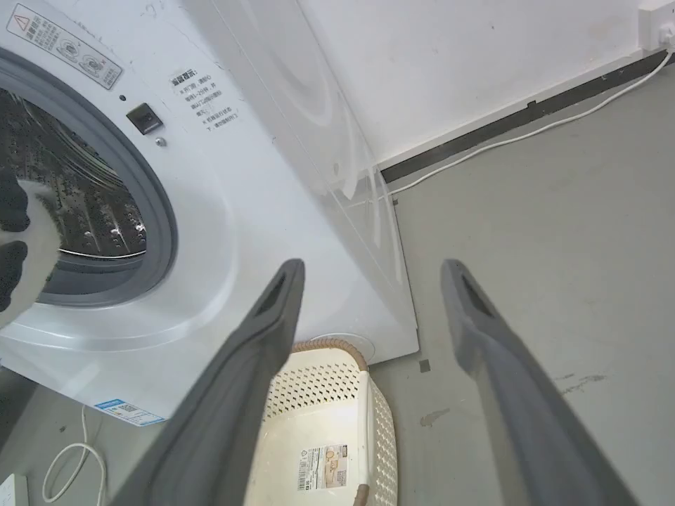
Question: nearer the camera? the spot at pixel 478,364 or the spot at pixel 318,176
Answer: the spot at pixel 478,364

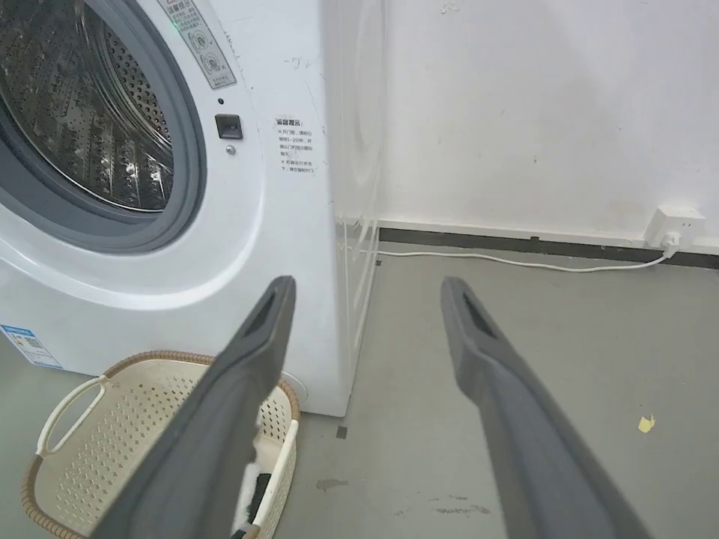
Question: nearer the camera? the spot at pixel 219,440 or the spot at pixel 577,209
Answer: the spot at pixel 219,440

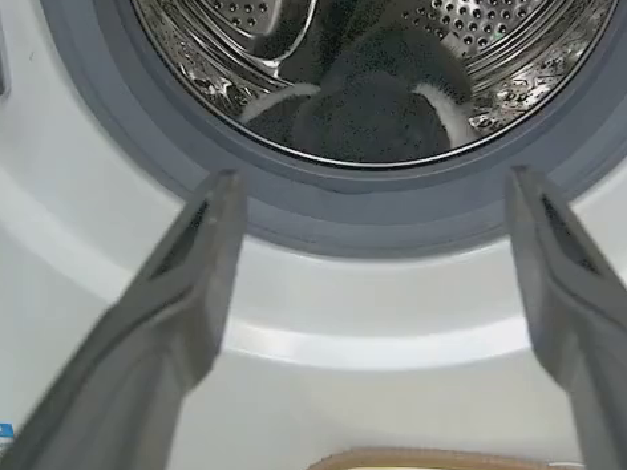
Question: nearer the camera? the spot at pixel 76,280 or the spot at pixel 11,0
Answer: the spot at pixel 11,0

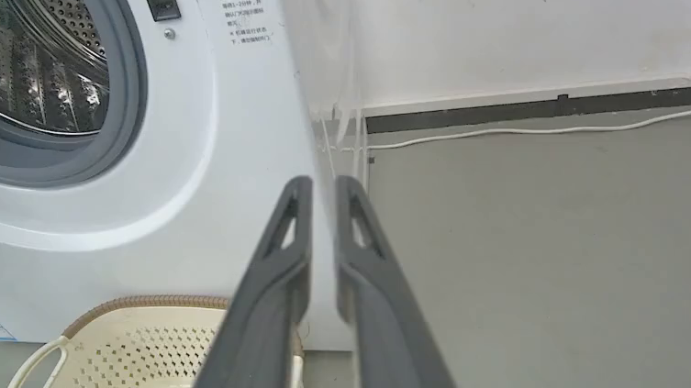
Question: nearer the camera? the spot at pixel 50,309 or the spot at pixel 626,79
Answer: the spot at pixel 50,309

